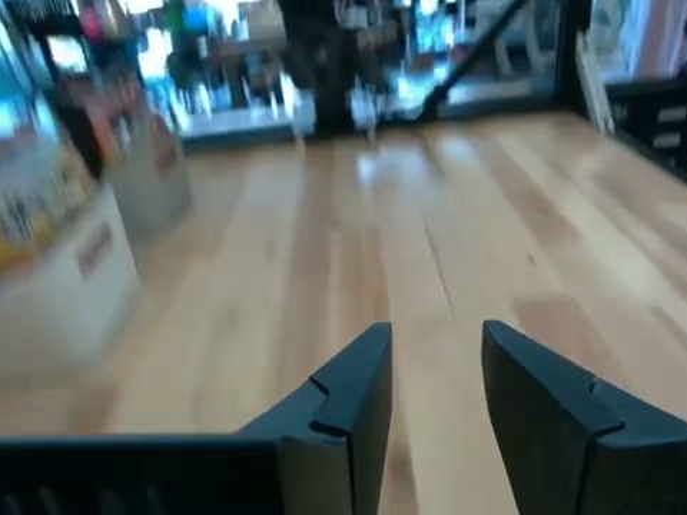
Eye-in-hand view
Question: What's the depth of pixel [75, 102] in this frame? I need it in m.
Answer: It's 0.432 m away.

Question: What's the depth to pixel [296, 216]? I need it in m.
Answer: 0.504 m from the camera.

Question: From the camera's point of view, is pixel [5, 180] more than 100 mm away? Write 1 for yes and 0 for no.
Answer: 1

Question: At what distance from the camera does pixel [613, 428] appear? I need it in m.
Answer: Approximately 0.056 m.

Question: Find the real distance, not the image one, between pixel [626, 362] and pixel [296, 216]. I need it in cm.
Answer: Approximately 34.3 cm.

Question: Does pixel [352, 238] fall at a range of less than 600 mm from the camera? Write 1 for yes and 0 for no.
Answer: 1

